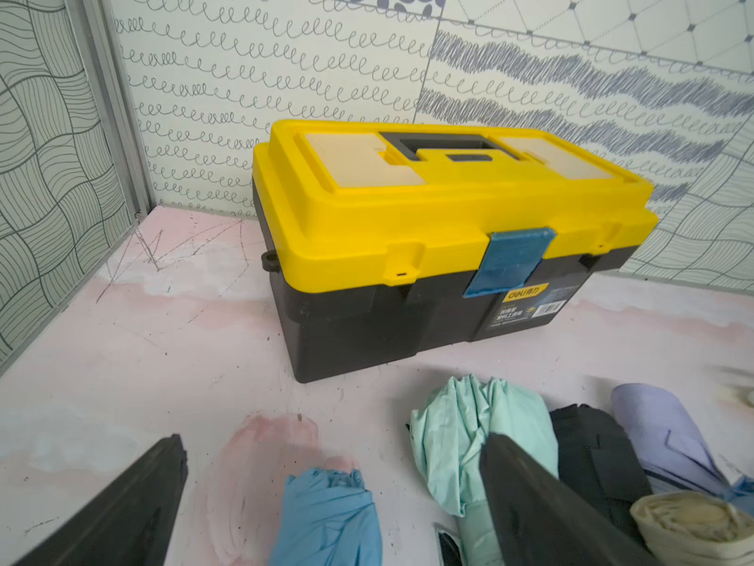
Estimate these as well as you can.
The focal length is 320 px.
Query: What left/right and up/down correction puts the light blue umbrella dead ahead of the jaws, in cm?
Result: Getting the TCP in line with the light blue umbrella takes 0 centimeters to the left and 11 centimeters down.
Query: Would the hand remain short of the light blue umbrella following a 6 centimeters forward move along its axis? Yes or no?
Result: No
